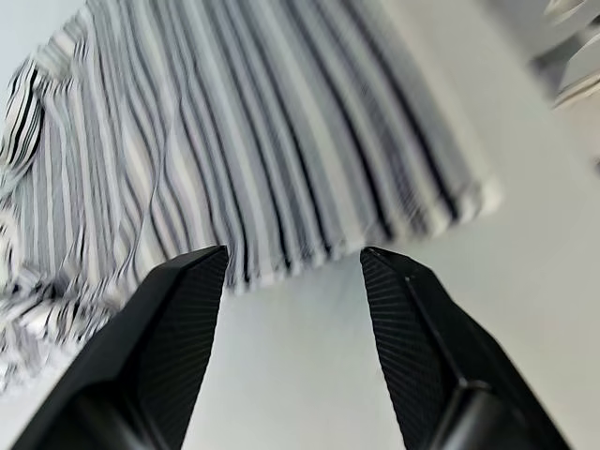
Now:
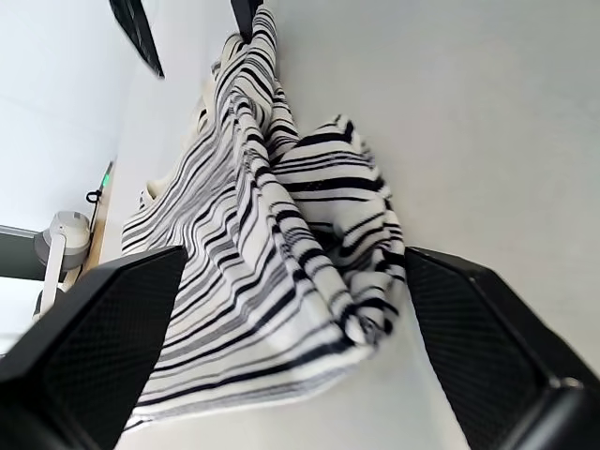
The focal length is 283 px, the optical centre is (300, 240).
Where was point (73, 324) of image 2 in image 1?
on the gripper
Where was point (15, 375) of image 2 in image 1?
on the gripper
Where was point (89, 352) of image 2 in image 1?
on the gripper
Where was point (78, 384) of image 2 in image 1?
on the gripper
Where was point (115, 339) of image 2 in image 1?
on the gripper
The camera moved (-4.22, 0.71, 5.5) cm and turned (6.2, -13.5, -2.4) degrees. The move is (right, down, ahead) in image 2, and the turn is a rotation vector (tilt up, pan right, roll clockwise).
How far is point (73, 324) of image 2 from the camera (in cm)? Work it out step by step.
Match in image 1: it moves with the camera, so can't triangulate
Depth ≈ 5.3 cm
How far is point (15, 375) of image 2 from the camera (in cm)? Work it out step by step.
Match in image 1: it moves with the camera, so can't triangulate
Depth ≈ 4.2 cm
